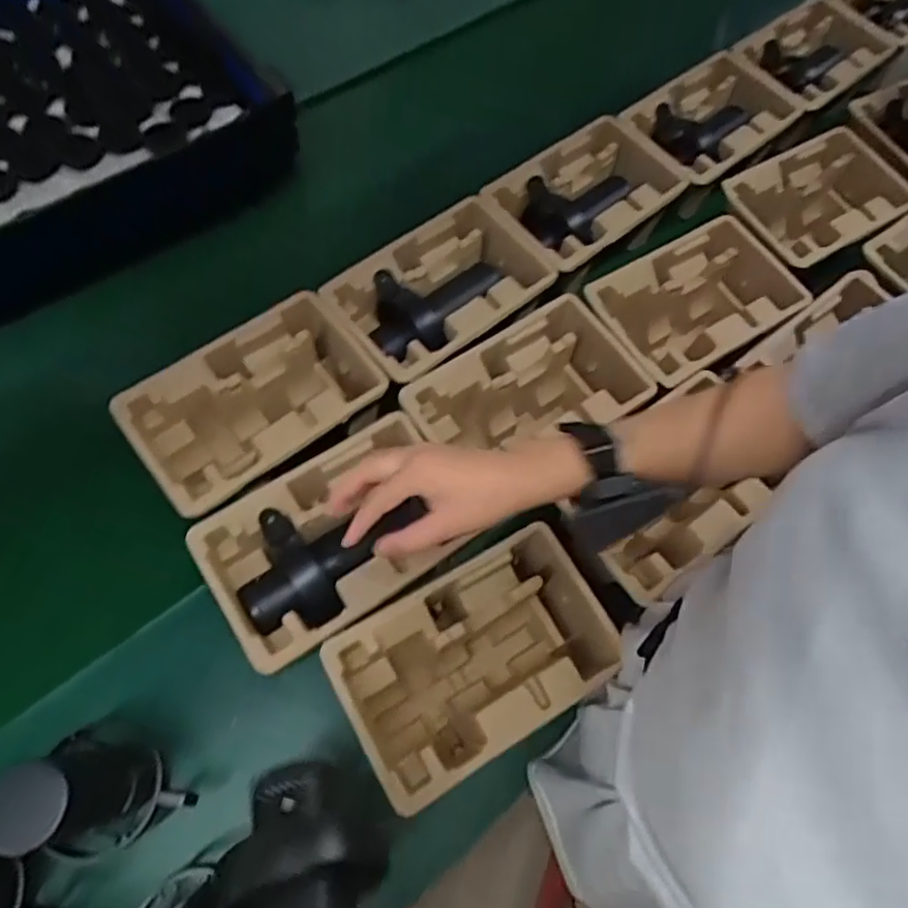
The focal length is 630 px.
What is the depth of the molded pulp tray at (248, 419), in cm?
64.0
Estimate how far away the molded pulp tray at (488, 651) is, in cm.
57.7
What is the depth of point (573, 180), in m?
0.75
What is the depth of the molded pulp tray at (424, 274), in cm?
70.7
